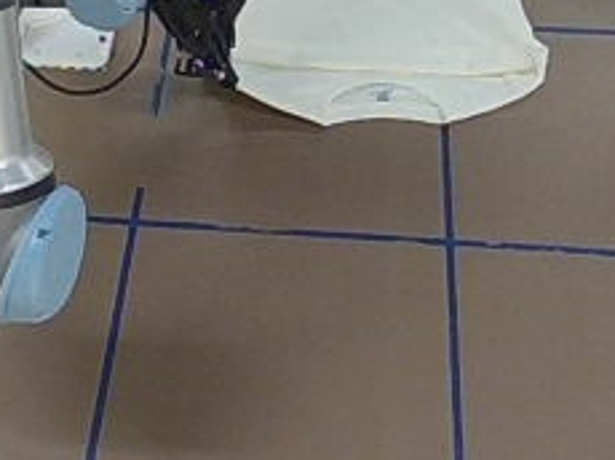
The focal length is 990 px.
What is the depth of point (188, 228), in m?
1.245
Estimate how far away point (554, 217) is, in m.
1.260
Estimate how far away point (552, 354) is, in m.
1.144
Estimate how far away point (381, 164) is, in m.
1.307
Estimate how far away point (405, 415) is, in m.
1.098
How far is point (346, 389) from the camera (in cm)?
111.7
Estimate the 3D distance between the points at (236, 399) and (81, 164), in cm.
40.2
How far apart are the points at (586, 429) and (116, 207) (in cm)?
62.7
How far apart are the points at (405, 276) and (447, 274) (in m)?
0.053
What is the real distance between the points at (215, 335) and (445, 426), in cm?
28.2
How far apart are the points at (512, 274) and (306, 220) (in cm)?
26.4
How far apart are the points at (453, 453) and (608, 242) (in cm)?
36.4
